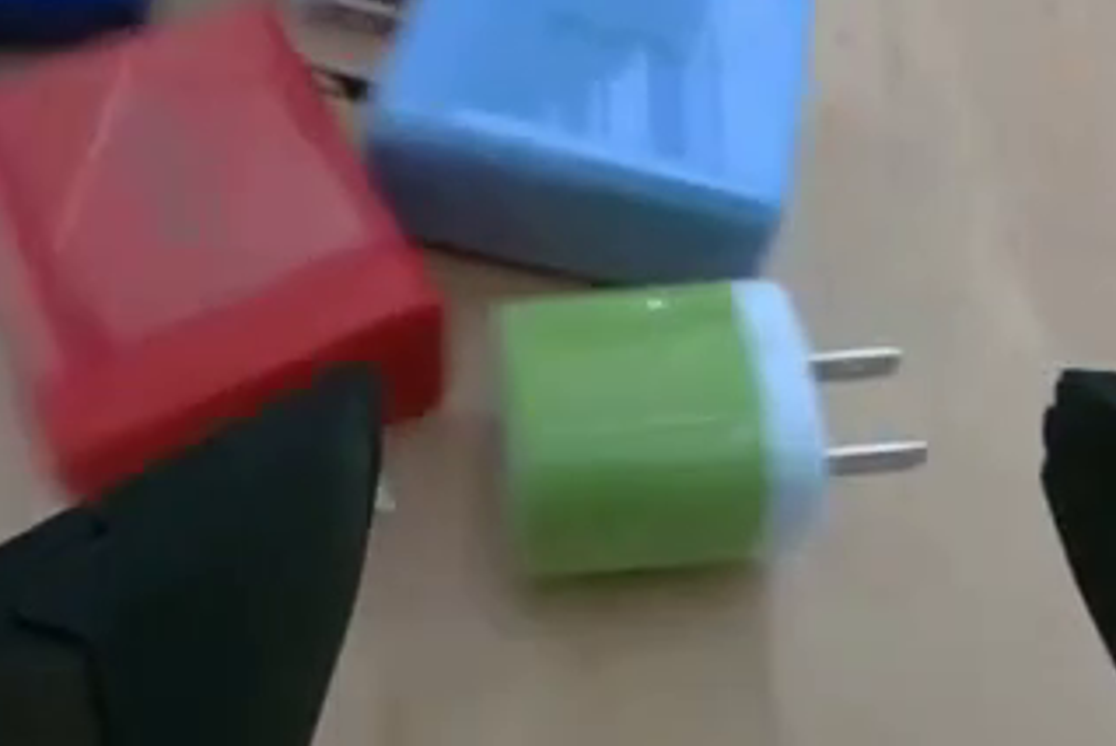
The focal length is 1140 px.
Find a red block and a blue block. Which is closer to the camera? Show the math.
Red block: pixel (208, 271), depth: about 12.7 cm
Blue block: pixel (596, 78), depth: about 14.9 cm
Compare the depths: 12.7 < 14.9
Answer: red block
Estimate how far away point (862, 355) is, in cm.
15.9
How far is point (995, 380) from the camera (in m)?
0.160
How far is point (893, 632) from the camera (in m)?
0.138
